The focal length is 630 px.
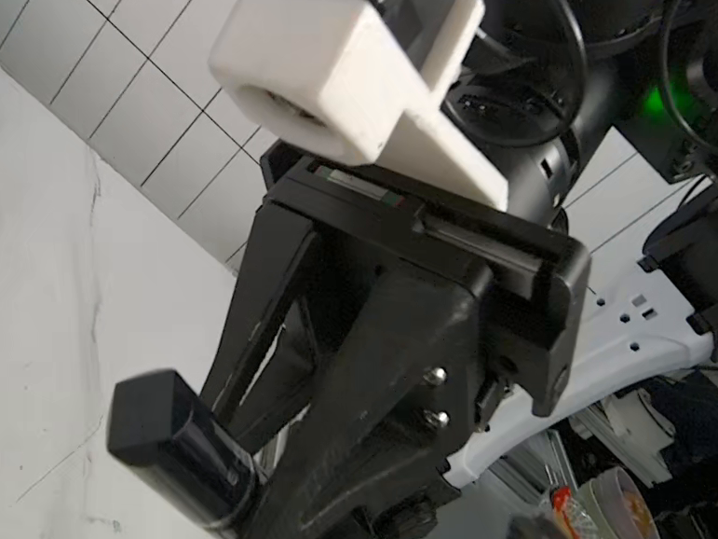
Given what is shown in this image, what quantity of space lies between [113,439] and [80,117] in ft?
2.191

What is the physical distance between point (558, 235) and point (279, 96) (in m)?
0.089

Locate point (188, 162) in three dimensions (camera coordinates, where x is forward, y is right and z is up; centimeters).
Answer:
(72.9, -20.7, 12.1)

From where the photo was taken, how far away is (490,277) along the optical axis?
0.172 m

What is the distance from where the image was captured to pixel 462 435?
0.195 meters

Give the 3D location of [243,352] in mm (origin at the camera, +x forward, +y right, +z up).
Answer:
(176, -33, -22)

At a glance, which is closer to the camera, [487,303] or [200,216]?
[487,303]

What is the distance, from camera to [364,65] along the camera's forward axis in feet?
0.365

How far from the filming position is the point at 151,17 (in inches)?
25.30

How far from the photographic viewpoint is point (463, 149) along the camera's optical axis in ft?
0.506

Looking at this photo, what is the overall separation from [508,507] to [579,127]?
0.718 m

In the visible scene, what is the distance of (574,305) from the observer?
0.176 meters

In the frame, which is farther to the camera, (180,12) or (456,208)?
(180,12)

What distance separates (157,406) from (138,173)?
2.172ft

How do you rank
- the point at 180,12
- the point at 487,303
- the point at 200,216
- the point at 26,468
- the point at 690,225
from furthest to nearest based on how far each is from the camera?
the point at 200,216 → the point at 180,12 → the point at 690,225 → the point at 26,468 → the point at 487,303

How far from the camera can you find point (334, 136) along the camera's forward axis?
0.117 meters

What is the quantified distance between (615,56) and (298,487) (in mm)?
154

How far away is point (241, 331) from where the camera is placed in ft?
0.582

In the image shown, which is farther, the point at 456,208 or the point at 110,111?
the point at 110,111

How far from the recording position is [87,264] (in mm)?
529

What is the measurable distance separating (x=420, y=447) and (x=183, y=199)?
2.047 ft

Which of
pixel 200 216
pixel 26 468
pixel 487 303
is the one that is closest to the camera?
pixel 487 303

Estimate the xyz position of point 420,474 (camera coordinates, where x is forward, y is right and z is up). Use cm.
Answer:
(19.0, 1.5, -5.3)
